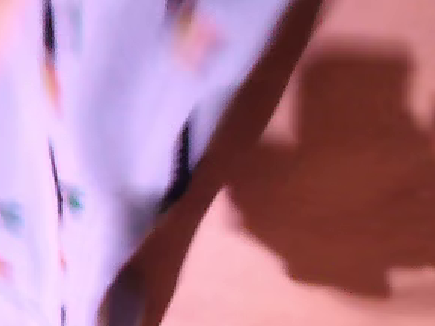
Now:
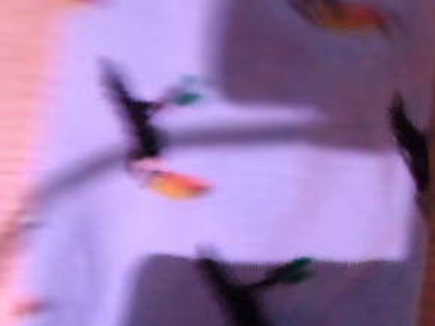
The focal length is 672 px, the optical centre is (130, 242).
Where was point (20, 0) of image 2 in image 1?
out of view
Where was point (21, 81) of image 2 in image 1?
out of view
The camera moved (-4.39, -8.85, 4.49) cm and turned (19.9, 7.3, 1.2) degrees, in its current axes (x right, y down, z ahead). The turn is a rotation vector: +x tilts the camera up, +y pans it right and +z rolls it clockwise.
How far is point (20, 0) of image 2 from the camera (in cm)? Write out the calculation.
In image 1: out of view, so can't triangulate
Estimated depth ≈ 14.9 cm
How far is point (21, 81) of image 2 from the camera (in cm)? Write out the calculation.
In image 1: out of view, so can't triangulate
Estimated depth ≈ 15.0 cm
